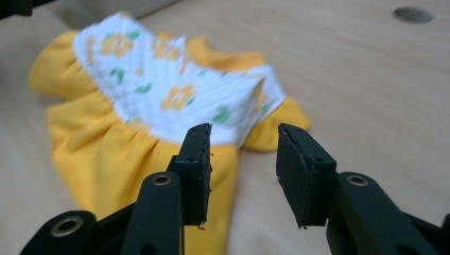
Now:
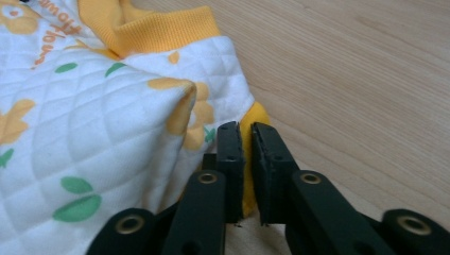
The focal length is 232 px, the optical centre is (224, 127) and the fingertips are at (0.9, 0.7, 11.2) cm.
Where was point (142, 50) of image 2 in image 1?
[225, 70]
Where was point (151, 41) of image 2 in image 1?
[232, 66]
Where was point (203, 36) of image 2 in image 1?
[257, 64]
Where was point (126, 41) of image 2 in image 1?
[219, 65]
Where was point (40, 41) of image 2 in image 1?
[179, 65]
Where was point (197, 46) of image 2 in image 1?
[255, 69]
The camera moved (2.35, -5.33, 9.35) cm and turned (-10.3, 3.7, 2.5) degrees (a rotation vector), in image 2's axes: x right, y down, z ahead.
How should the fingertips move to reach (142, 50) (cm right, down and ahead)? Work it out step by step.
Same point in image 1: (225, 70)
Lens distortion: small
Without the rotation = (225, 70) rotated by (10.3, -3.7, -2.5) degrees = (206, 23)
Disparity in x = 206 − 142 = 64 px
Pixels from centre = 206 − 224 = -18 px
Depth = (focal length × move right − pixels from centre × move ahead) / disparity = (232 × 2.35 − (-18) × 9.35) / 64 = (545.2 − (-168.3)) / 64 = 713.5 / 64 = 11.1 cm
Right of the camera = (x − centre x) × depth / focal length = (142 − 224) × 11.1 / 232 = -3.9 cm
Down from the camera = (y − centre y) × depth / focal length = (50 − 127) × 11.1 / 232 = -3.7 cm
Offset = (right, down, depth) − fingertips = (-3.9, -3.7, 11.1) − (0.9, 0.7, 11.2) = (-4.8, -4.4, -0.1) cm
Would the fingertips close on that exact spot? no
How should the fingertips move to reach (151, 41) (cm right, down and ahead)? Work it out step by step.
Same point in image 1: (232, 66)
Lens distortion: small
Without the rotation = (232, 66) rotated by (10.3, -3.7, -2.5) degrees = (213, 19)
Disparity in x = 213 − 151 = 62 px
Pixels from centre = 213 − 224 = -11 px
Depth = (focal length × move right − pixels from centre × move ahead) / disparity = (232 × 2.35 − (-11) × 9.35) / 62 = (545.2 − (-102.85)) / 62 = 648.05 / 62 = 10.5 cm
Right of the camera = (x − centre x) × depth / focal length = (151 − 224) × 10.5 / 232 = -3.3 cm
Down from the camera = (y − centre y) × depth / focal length = (41 − 127) × 10.5 / 232 = -3.9 cm
Offset = (right, down, depth) − fingertips = (-3.3, -3.9, 10.5) − (0.9, 0.7, 11.2) = (-4.2, -4.6, -0.7) cm
Would the fingertips close on that exact spot? no
